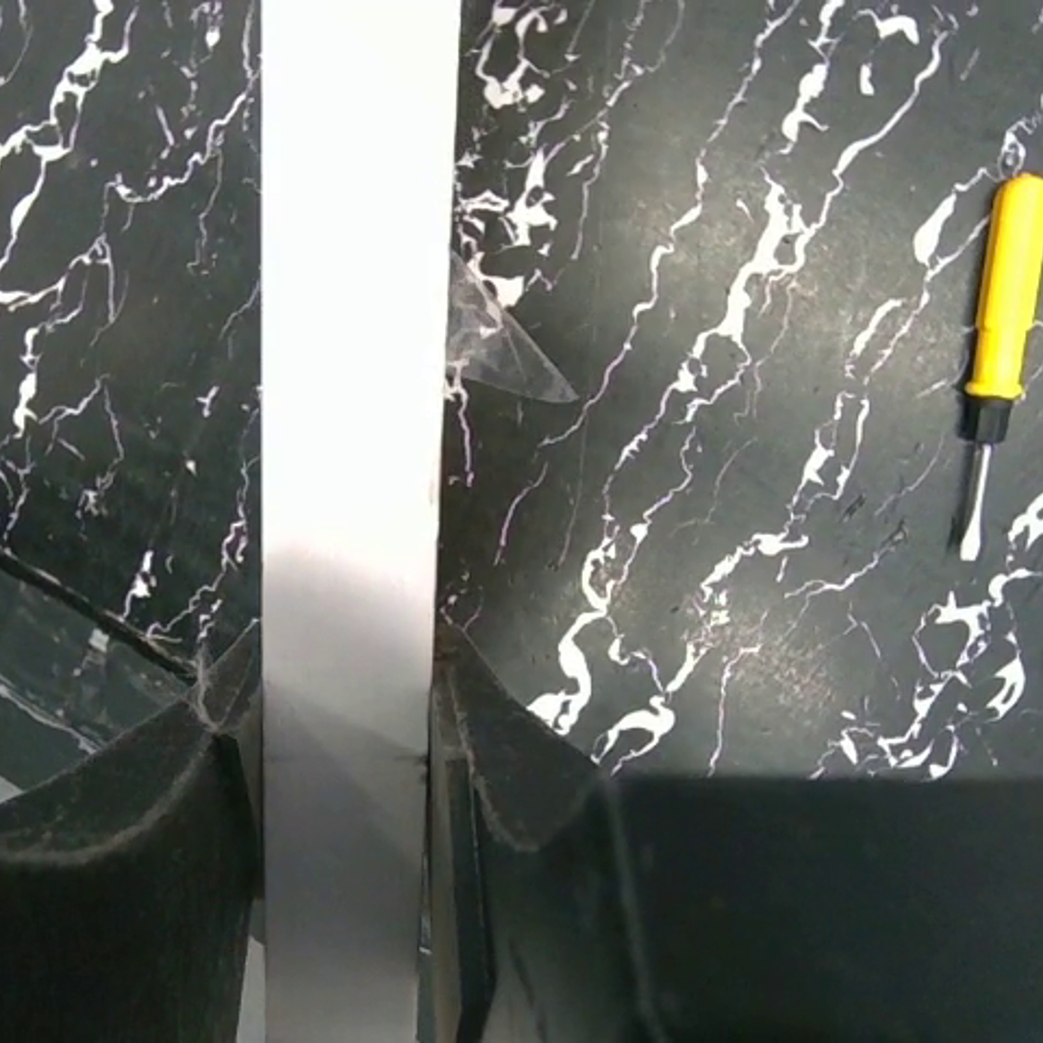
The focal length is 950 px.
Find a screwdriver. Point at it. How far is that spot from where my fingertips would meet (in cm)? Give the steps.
Where the fingertips would meet: pixel (353, 643), depth ≈ 14.9 cm
Screwdriver: pixel (1026, 196), depth ≈ 34.7 cm
Ahead = object depth - fingertip depth = 34.7 - 14.9 = 19.8 cm
Right of the fingertips ≈ 24.0 cm
Down from the fingertips ≈ -14.2 cm
Total distance = √(ahead² + right² + down²) = √(19.8² + 24.0² + (-14.2)²) = 34.2 cm
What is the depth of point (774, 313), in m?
0.391
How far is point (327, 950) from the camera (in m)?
0.126
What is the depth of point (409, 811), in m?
0.119
